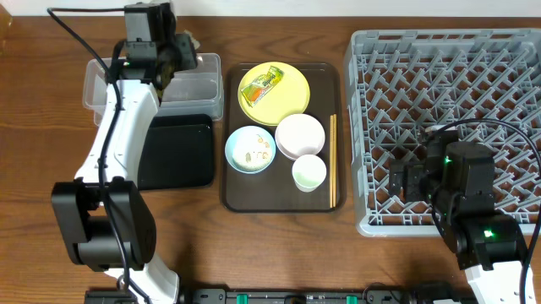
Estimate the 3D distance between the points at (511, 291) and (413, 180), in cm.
23.1
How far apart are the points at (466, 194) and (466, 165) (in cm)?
4.1
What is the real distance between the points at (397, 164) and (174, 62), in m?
0.433
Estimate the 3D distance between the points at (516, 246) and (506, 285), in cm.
5.3
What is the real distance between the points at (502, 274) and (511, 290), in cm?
1.9
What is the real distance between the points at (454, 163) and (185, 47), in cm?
50.6
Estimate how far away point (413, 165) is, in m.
0.648
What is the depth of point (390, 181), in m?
0.677
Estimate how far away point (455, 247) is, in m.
0.503
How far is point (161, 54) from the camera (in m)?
0.660
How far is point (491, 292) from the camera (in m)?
0.465
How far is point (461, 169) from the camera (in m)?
0.528
